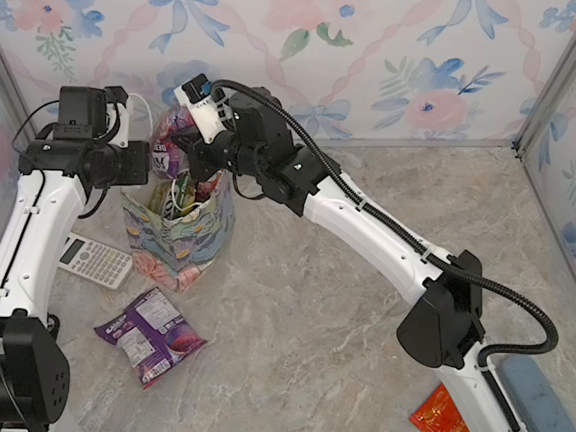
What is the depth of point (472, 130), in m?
1.251
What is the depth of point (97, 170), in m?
0.620
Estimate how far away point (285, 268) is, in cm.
101.5
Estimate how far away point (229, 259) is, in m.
1.028
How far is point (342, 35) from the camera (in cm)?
105.6
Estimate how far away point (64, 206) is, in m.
0.546
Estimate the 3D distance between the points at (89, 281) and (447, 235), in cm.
73.4
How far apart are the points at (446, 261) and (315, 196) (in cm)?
16.8
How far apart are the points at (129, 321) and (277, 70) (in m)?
0.607
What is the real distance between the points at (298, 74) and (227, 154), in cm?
46.4
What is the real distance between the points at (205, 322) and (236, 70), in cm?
53.8
